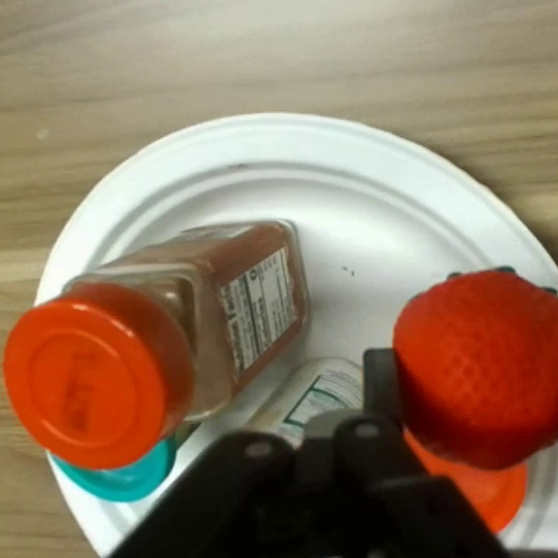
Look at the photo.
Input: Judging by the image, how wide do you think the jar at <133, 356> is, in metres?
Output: I'd put it at 0.050 m.
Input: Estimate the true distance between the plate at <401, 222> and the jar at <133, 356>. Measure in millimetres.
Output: Around 108 mm.
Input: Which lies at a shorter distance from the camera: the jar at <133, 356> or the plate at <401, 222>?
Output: The jar, by the look of it.
